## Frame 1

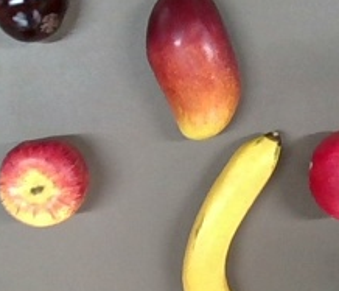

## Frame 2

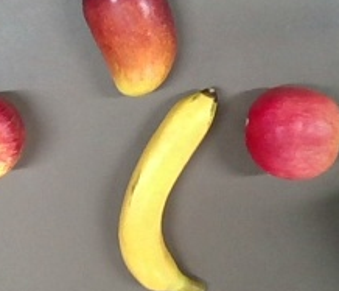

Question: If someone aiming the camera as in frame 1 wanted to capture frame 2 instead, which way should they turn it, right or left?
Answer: right

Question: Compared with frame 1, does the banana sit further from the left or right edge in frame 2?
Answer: right

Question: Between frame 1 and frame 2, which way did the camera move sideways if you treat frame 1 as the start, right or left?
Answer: right

